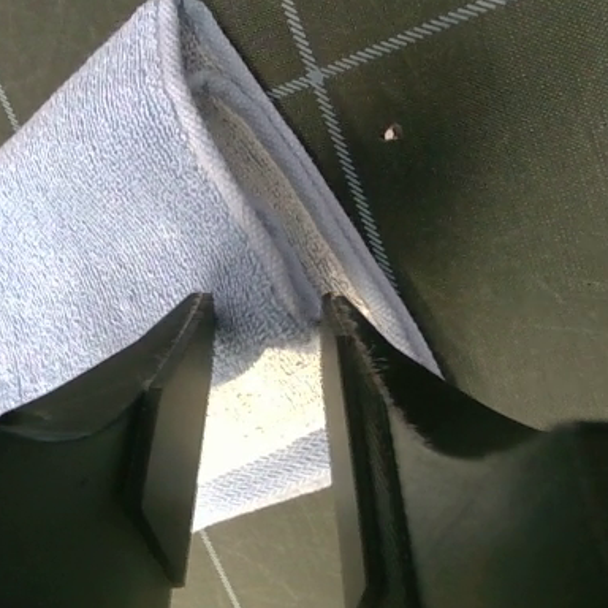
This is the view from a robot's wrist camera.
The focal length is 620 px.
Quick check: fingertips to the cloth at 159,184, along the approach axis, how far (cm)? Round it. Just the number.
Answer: 3
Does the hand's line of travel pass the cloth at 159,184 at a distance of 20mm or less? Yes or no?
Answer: No
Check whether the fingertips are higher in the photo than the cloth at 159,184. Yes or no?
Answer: No
